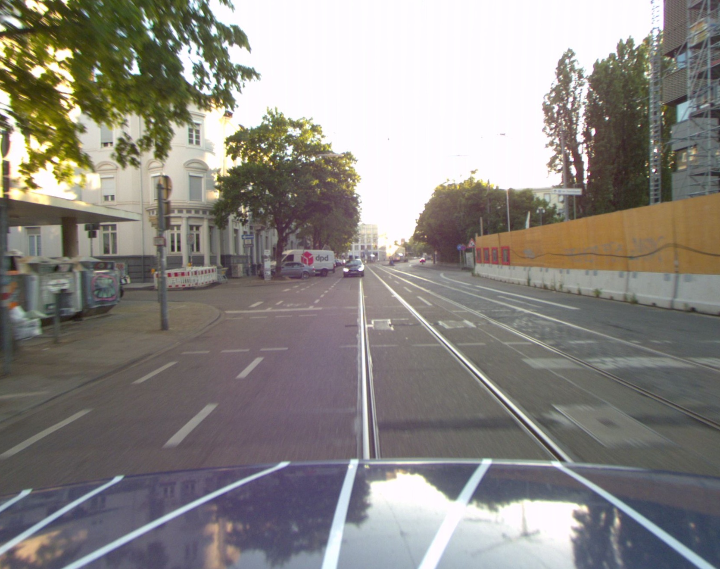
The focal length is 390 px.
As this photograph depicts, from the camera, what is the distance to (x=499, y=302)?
13.9 metres

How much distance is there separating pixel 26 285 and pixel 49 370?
2986 mm

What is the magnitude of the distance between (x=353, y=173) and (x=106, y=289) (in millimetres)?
20623

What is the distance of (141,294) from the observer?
20396mm

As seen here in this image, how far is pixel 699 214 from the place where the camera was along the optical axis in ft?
33.0

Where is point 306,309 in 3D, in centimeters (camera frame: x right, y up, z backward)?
(-180, -81, -1329)

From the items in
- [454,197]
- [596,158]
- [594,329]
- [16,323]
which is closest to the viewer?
[16,323]

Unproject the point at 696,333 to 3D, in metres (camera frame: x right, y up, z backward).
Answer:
(7.08, -1.01, -8.39)

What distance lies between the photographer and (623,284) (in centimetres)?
1313

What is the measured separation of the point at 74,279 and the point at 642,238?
15.9 metres

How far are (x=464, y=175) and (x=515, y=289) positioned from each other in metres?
41.6

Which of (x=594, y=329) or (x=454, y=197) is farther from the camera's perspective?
(x=454, y=197)

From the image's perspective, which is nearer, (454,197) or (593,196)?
(593,196)

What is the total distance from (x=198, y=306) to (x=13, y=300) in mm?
6610

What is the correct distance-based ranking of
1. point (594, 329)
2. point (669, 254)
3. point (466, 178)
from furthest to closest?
1. point (466, 178)
2. point (669, 254)
3. point (594, 329)

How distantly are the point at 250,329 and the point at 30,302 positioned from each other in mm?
4585

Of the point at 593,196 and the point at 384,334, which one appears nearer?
the point at 384,334

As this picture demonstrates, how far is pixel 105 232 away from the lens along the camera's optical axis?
27.3 metres

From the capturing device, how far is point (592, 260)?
1490 centimetres

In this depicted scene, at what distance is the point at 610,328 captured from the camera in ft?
29.3

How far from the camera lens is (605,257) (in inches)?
553

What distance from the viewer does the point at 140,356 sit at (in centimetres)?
742

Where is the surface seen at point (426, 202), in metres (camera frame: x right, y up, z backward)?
(10.42, 12.87, -61.03)
